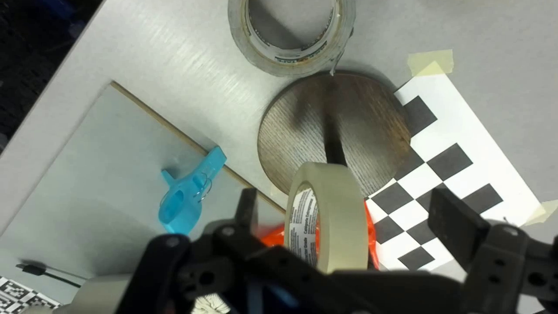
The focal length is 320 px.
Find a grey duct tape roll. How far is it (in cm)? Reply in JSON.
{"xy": [285, 62], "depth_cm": 28.6}
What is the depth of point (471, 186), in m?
0.400
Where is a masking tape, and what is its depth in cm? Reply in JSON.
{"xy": [430, 62], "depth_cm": 32.5}
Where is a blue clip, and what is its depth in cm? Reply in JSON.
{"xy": [181, 203], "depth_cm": 31.5}
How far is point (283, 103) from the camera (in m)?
0.343
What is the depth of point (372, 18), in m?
0.305
